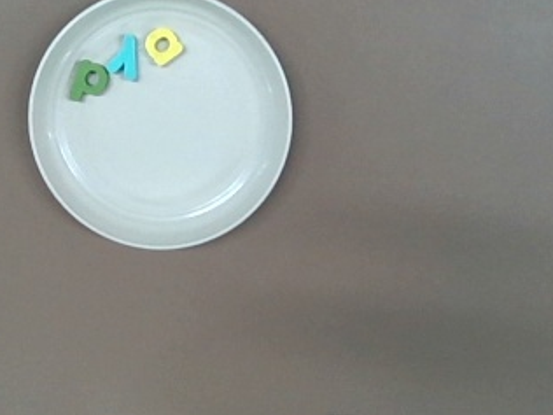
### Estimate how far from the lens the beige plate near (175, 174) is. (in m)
The beige plate near (175, 174) sits about 0.532 metres away.

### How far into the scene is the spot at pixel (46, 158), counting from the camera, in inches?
Somewhere near 19.8 inches.

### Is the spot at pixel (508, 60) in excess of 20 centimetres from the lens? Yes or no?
Yes.

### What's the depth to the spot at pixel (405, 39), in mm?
Somewhere near 528 millimetres.

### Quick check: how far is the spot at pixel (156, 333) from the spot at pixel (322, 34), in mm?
Best guess: 281 millimetres.

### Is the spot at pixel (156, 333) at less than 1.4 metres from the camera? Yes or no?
Yes.

